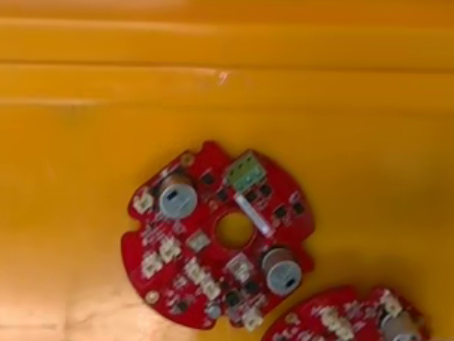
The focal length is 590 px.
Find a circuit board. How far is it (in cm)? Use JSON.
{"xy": [179, 257], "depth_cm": 27.7}
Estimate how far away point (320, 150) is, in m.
0.281
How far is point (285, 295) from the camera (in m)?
0.290
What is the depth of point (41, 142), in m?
0.271
